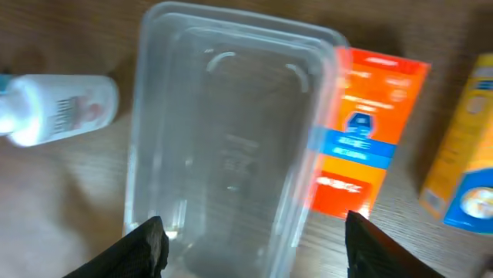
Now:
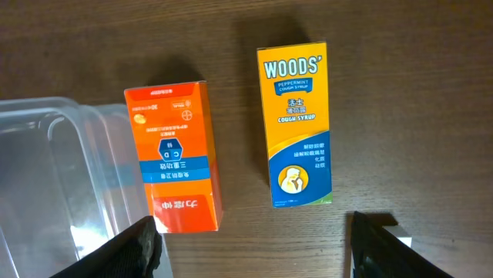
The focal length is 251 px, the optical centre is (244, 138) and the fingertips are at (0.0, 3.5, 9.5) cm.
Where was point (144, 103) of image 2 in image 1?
[357, 67]
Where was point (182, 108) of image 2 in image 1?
[396, 86]
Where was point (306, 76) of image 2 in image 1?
out of view
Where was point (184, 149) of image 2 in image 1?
[375, 130]
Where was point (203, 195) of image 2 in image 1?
[370, 184]
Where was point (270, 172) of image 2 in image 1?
[462, 187]
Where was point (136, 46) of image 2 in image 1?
[350, 2]
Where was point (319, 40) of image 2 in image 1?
out of view
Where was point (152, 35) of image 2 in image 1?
out of view
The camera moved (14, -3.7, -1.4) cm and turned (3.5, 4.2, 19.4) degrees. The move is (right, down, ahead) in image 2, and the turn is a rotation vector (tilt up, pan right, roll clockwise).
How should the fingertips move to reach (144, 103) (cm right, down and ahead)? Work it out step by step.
Same point in image 1: (357, 67)
Lens distortion: small
With the camera's turn undone = (357, 67) rotated by (-3.5, -4.2, -19.4) degrees = (308, 56)
Shift in x = 308 - 144 = 164 px
Pixels from centre = 308 - 244 = 64 px
Depth = (focal length · move right - pixels from centre · move ahead) / shift = (251 · 14 - 64 · (-1.4)) / 164 = (3514 - (-89.6)) / 164 = 3603.6 / 164 = 22.0 cm
Right of the camera = (x - centre x) · depth / focal length = (144 - 244) · 22.0 / 251 = -8.8 cm
Down from the camera = (y - centre y) · depth / focal length = (103 - 138) · 22.0 / 251 = -3.1 cm
Offset = (right, down, depth) - fingertips = (-8.8, -3.1, 22.0) - (0.0, 3.5, 9.5) = (-8.8, -6.6, 12.5) cm
If I closed now, would that point be between the fingertips? no
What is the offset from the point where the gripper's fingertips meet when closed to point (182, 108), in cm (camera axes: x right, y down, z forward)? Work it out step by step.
Same point in image 1: (396, 86)
Lens distortion: small
With the camera's turn undone = (396, 86) rotated by (-3.5, -4.2, -19.4) degrees = (348, 61)
Shift in x = 348 - 182 = 166 px
Pixels from centre = 348 - 244 = 104 px
Depth = (focal length · move right - pixels from centre · move ahead) / shift = (251 · 14 - 104 · (-1.4)) / 166 = (3514 - (-145.6)) / 166 = 3659.6 / 166 = 22.0 cm
Right of the camera = (x - centre x) · depth / focal length = (182 - 244) · 22.0 / 251 = -5.4 cm
Down from the camera = (y - centre y) · depth / focal length = (108 - 138) · 22.0 / 251 = -2.6 cm
Offset = (right, down, depth) - fingertips = (-5.4, -2.6, 22.0) - (0.0, 3.5, 9.5) = (-5.4, -6.1, 12.5) cm
If I closed now, would that point be between the fingertips? no
